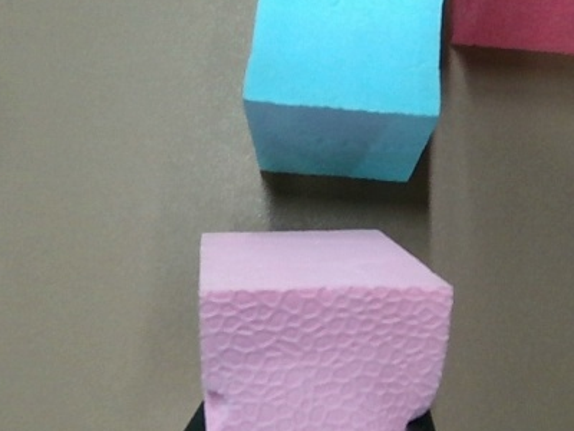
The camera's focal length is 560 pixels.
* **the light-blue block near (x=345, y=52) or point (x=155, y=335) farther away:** point (x=155, y=335)
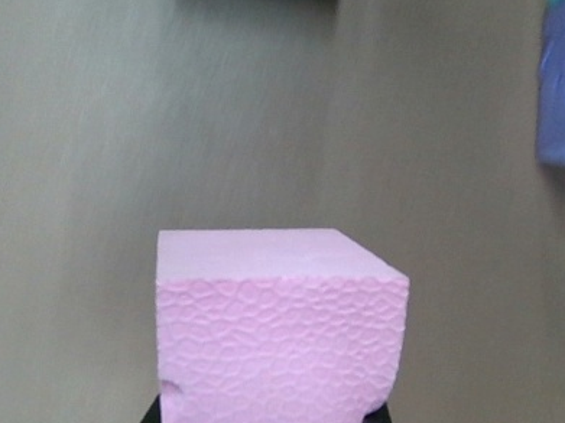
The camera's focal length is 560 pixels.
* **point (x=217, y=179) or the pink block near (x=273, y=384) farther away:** point (x=217, y=179)
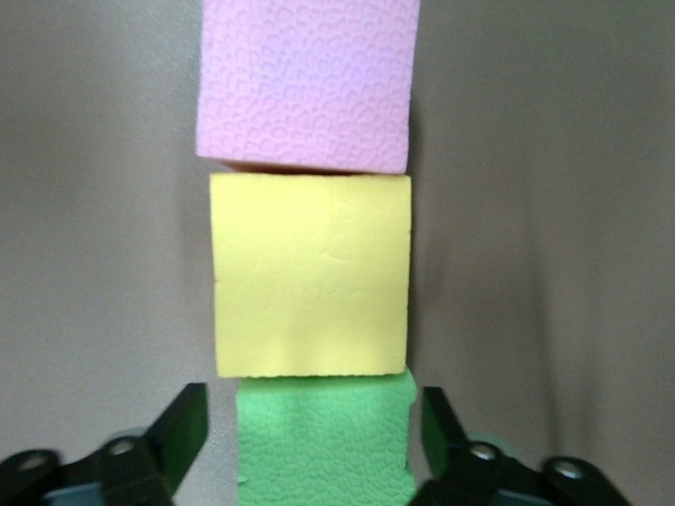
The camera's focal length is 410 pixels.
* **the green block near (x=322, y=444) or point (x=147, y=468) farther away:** green block near (x=322, y=444)
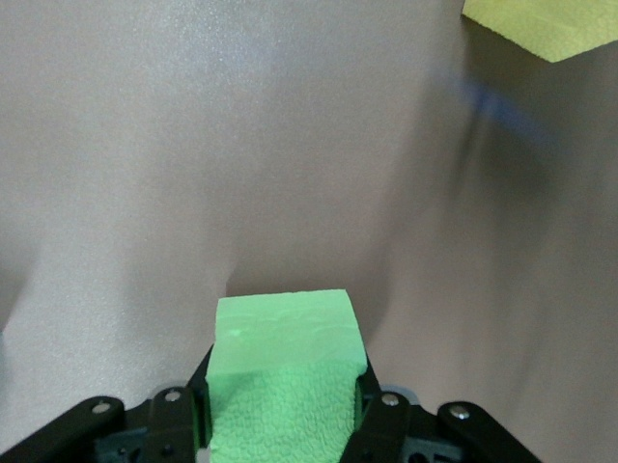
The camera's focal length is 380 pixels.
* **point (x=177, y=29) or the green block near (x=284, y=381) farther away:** point (x=177, y=29)
